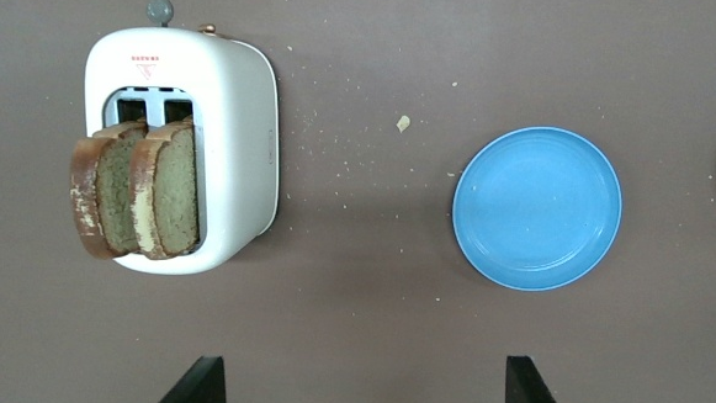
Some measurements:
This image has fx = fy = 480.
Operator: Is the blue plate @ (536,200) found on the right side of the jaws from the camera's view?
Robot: yes
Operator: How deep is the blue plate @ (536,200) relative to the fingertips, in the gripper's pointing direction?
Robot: The approach depth from the fingertips to the blue plate @ (536,200) is about 413 mm.
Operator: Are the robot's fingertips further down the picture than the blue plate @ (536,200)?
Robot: Yes.
